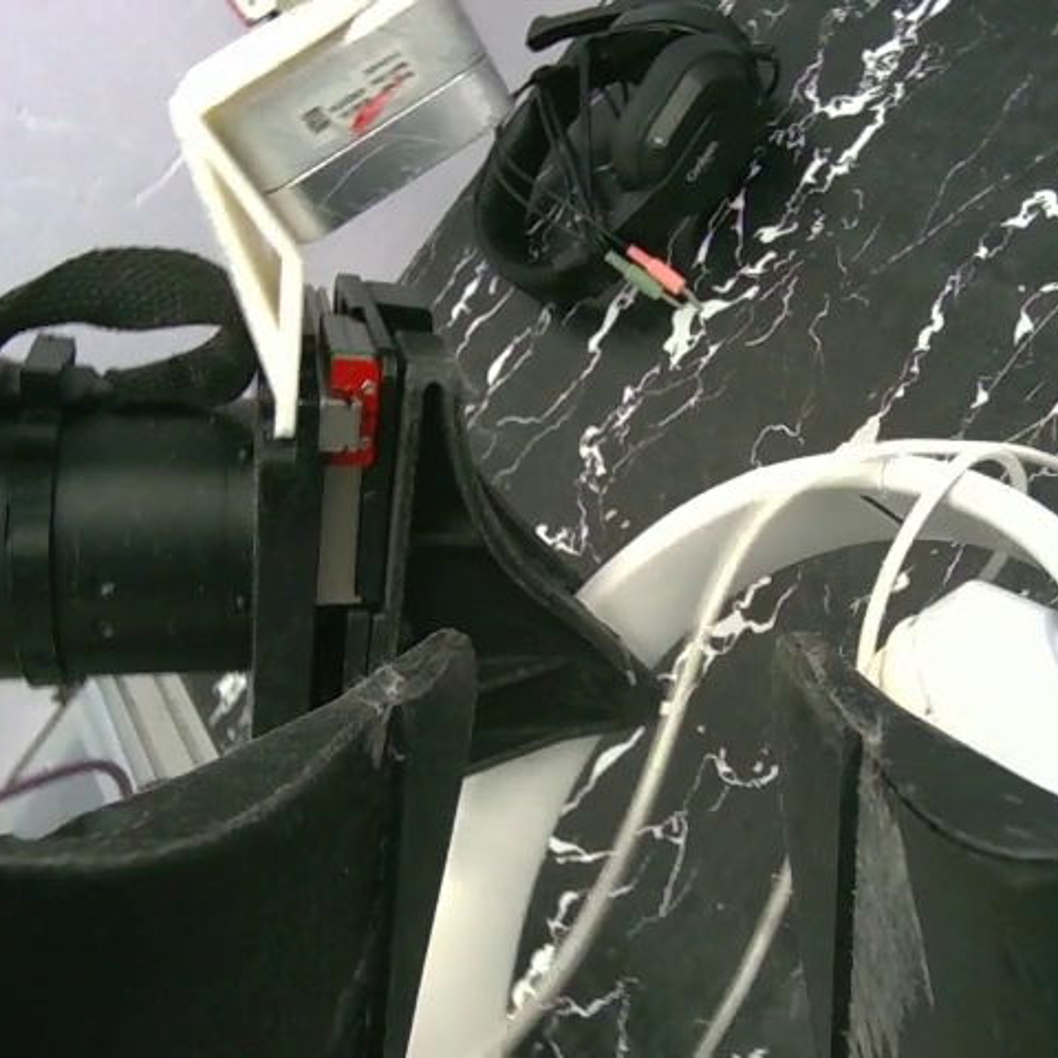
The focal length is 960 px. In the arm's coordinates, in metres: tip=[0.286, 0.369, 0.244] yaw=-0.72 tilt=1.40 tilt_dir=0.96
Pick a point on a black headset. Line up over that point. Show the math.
Black headset: at (655, 49)
Spot straight below the gripper: (1011, 859)
Gap right in the image ≈ -0.090 m
Gap up in the image ≈ 0.406 m
Image right, in the arm's axes = (cos(yaw), sin(yaw)) = (cos(-0.72), sin(-0.72)) = (0.752, -0.659)
Image up, in the arm's axes = (-sin(yaw), cos(yaw)) = (0.659, 0.752)
Move = gap right × image right + gap up × image up = -0.090 × (0.752, -0.659) + 0.406 × (0.659, 0.752) = (0.200, 0.365) m
Goal = tip + move = (0.286, 0.369) + (0.200, 0.365) = (0.486, 0.734) m
Length of the move = √(0.200² + 0.365²) = 0.416 m
Lined up before the move (within 0.02 m)? 0.416 ≥ 0.02, so no
